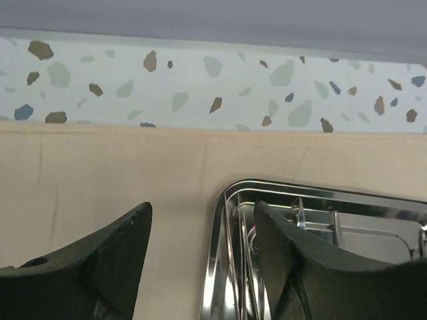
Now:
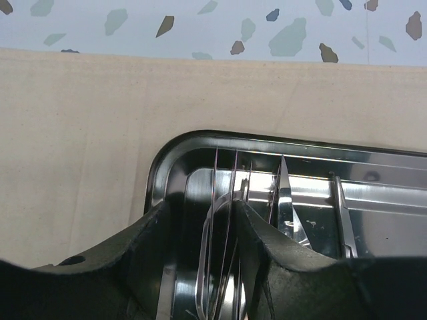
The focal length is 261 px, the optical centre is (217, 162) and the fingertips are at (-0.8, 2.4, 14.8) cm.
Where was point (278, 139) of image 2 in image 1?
[297, 186]
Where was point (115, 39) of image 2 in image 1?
[180, 115]
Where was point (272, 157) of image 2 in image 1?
[293, 196]
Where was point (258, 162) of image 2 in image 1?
[284, 201]
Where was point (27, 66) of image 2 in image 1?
[117, 138]
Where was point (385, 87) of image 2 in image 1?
[362, 148]
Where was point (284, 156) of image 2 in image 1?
[301, 196]
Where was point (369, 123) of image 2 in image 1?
[353, 173]
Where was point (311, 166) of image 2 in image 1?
[318, 203]
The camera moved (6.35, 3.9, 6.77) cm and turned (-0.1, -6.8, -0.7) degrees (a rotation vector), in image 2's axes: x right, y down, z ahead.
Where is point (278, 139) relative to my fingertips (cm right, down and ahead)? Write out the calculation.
Same point in image 1: (297, 186)
Lens distortion: small
With the camera's turn undone = (297, 186) rotated by (0.1, 6.8, 0.7) degrees = (332, 188)
Parallax in x = 332 - 278 = 54 px
Pixels from centre = 332 - 217 = 115 px
Depth = (focal length * move right - pixels from centre * move ahead) / parallax = (261 * 6.35 - 115 * 6.77) / 54 = (1657.35 - 778.55) / 54 = 878.8 / 54 = 16.3 cm
Right of the camera = (x - centre x) * depth / focal length = (278 - 217) * 16.3 / 261 = 3.8 cm
Down from the camera = (y - centre y) * depth / focal length = (139 - 162) * 16.3 / 261 = -1.4 cm
From the fingertips = (right, down, depth) - fingertips = (3.8, -1.4, 16.3) - (-0.8, 2.4, 14.8) = (4.6, -3.8, 1.5) cm
If I closed now, would that point be between the fingertips? no
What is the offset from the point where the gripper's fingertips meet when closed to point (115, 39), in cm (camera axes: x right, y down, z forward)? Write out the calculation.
Same point in image 1: (180, 115)
Lens distortion: small
With the camera's turn undone = (180, 115) rotated by (0.1, 6.8, 0.7) degrees = (212, 115)
Parallax in x = 212 - 115 = 97 px
Pixels from centre = 212 - 217 = -5 px
Depth = (focal length * move right - pixels from centre * move ahead) / parallax = (261 * 6.35 - (-5) * 6.77) / 97 = (1657.35 - (-33.85)) / 97 = 1691.2 / 97 = 17.4 cm
Right of the camera = (x - centre x) * depth / focal length = (115 - 217) * 17.4 / 261 = -6.8 cm
Down from the camera = (y - centre y) * depth / focal length = (39 - 162) * 17.4 / 261 = -8.2 cm
From the fingertips = (right, down, depth) - fingertips = (-6.8, -8.2, 17.4) - (-0.8, 2.4, 14.8) = (-6.0, -10.6, 2.6) cm
If I closed now, would that point be between the fingertips? no
